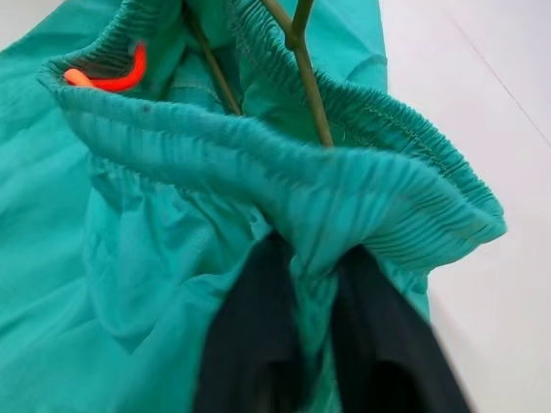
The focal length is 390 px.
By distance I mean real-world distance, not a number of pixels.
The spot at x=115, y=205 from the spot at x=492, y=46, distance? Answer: About 32.6 cm.
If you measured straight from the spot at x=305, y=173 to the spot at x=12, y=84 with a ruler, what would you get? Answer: I'd say 16.0 cm.
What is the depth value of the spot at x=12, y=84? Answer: Close to 16.2 cm.
